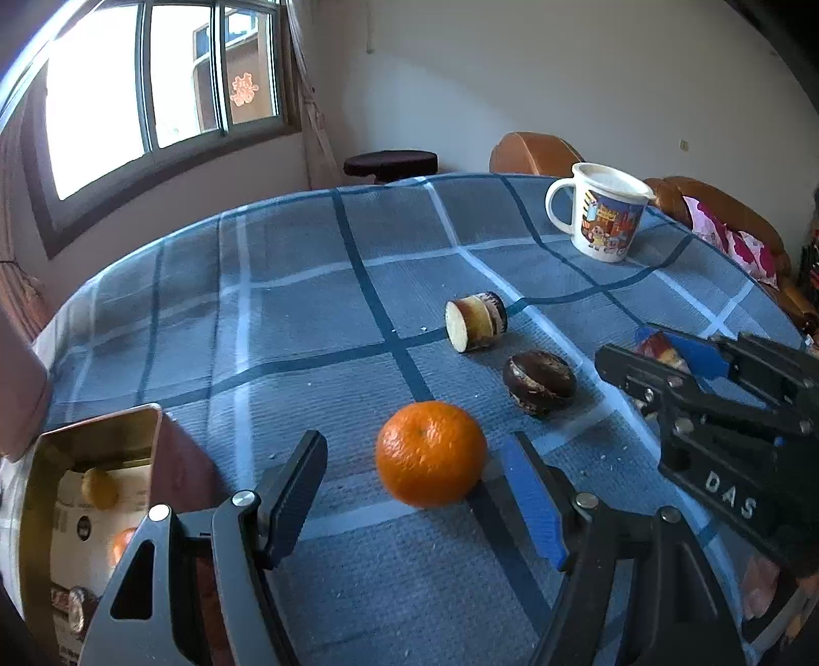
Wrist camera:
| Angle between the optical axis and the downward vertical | 49° |
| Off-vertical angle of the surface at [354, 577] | 90° |
